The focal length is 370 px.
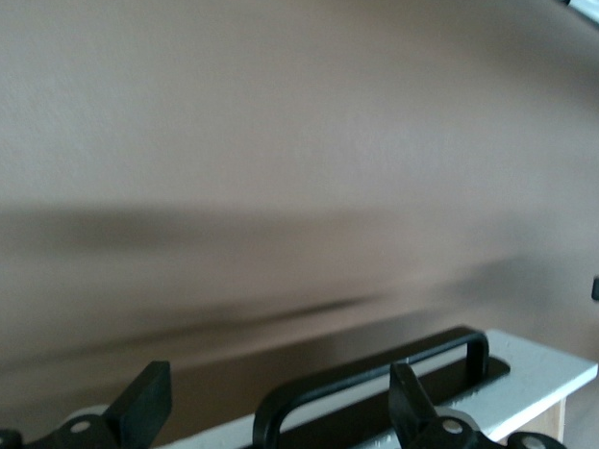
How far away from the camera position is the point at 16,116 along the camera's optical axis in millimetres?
222

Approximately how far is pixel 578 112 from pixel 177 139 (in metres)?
0.650

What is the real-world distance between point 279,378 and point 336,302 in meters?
0.092

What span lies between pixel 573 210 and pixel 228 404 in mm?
660

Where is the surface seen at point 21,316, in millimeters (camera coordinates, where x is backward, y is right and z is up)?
(-235, -175, -58)

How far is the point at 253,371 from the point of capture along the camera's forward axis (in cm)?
33.3

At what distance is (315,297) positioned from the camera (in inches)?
14.18

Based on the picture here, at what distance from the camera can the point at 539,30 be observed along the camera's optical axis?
1.672ft

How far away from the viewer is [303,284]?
0.350 metres

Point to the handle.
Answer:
(379, 382)

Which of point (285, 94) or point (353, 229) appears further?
point (353, 229)

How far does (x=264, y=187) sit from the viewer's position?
316 mm

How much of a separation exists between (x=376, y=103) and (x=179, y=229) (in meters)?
0.227

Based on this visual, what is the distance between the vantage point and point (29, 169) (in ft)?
0.749

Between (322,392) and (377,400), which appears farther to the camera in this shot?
(377,400)

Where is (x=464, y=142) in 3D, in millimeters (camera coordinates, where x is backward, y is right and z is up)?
(-455, 203, 100)

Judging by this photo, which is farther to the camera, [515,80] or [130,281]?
[515,80]

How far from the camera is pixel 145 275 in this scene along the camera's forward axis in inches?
10.71
